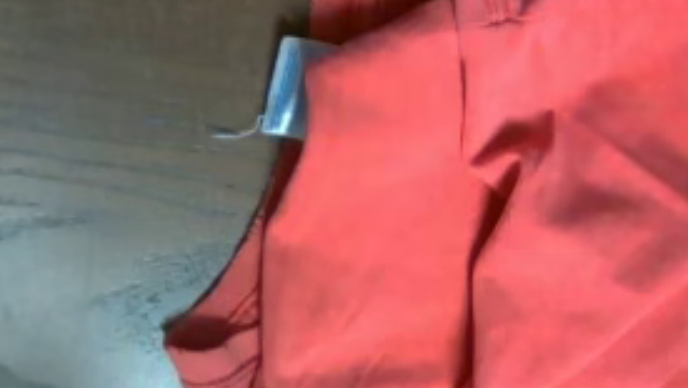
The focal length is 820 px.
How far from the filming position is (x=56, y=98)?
24.8 cm

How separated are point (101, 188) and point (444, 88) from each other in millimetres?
115

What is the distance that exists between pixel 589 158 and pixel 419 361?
0.09 metres

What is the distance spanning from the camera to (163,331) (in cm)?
27.6

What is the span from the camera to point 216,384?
278mm

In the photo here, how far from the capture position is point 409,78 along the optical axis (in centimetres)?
26.1

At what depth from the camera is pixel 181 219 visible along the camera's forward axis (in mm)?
268

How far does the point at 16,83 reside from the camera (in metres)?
0.24

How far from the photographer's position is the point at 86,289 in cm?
26.5

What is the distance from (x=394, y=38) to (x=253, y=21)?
0.145 feet

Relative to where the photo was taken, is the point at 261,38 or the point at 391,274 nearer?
the point at 261,38

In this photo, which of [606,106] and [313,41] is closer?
[313,41]

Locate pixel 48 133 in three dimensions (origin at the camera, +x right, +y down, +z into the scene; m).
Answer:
(-0.093, -0.019, 0.250)

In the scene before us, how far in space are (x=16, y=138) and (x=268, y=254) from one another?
0.09 m

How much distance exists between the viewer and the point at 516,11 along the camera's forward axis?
0.847ft

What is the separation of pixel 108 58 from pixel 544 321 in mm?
172

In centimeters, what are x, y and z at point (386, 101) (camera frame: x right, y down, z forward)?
(1.2, -2.8, 25.9)

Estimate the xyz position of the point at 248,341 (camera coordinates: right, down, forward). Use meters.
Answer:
(-0.034, 0.052, 0.280)

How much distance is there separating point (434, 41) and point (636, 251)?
10.1 cm

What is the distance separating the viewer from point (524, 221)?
0.922 ft
